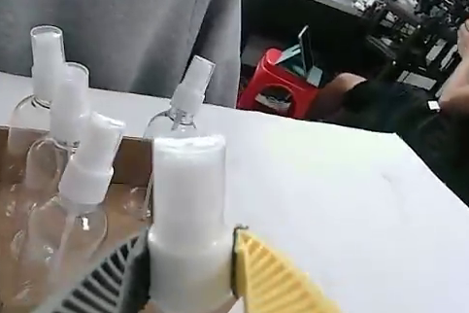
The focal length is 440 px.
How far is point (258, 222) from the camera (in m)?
0.444
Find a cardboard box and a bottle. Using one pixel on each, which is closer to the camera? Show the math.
Cardboard box: pixel (133, 161), depth ≈ 39.3 cm
Bottle: pixel (68, 226), depth ≈ 22.6 cm
Comparison: 22.6 < 39.3
Answer: bottle
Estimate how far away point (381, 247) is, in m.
0.491
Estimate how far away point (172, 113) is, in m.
0.337
